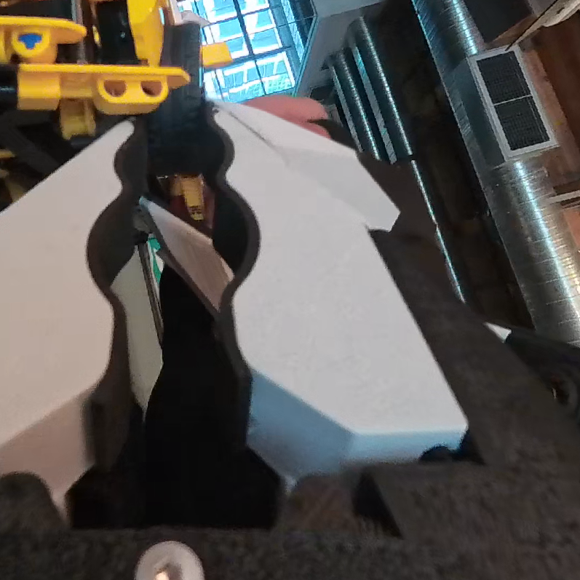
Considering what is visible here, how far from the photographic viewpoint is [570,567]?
0.07 meters

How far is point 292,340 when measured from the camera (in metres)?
0.08

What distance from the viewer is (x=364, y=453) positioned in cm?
7.1

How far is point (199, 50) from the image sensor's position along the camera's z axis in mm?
134

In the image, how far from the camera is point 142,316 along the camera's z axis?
28.81 inches
